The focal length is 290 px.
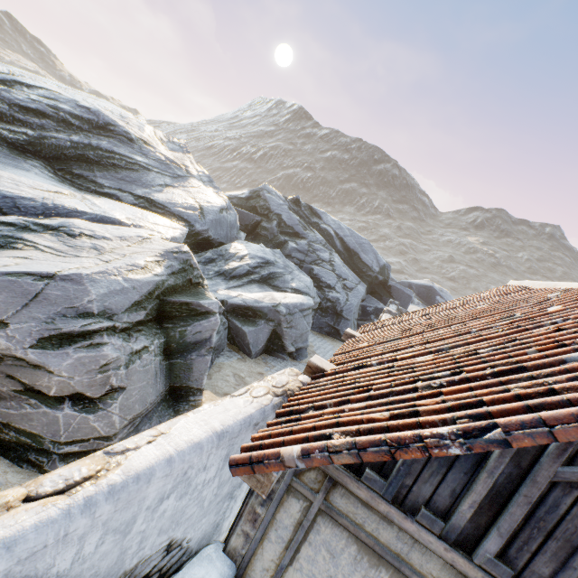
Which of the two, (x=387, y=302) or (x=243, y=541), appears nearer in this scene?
(x=243, y=541)

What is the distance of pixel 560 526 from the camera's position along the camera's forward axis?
2121mm

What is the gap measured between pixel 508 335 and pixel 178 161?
676 inches

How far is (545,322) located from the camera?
3389 mm

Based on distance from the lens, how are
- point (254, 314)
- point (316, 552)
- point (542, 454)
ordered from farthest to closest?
point (254, 314)
point (316, 552)
point (542, 454)

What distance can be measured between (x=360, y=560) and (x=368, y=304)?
18.8 metres

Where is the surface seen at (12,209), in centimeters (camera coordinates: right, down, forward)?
(-678, -193, 707)

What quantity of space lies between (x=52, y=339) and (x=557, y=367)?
5.73m

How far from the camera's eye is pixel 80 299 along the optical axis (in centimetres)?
444

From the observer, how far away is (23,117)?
10.7 meters

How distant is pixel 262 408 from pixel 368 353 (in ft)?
7.61

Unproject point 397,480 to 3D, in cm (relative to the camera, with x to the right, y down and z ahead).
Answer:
(94, 166, 250)

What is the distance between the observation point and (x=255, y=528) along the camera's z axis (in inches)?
134

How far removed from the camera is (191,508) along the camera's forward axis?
9.53 feet

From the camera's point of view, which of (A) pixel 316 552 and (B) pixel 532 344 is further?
(A) pixel 316 552

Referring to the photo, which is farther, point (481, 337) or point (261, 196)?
point (261, 196)

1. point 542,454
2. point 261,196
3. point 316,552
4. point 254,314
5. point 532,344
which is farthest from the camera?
point 261,196

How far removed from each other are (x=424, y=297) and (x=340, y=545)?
2826 cm

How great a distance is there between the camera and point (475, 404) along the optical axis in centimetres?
207

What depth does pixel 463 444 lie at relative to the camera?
1751mm

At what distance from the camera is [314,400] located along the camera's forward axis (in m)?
3.31

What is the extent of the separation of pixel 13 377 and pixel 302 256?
1566 centimetres

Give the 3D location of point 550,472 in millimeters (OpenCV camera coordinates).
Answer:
(1907, 1340, 2107)
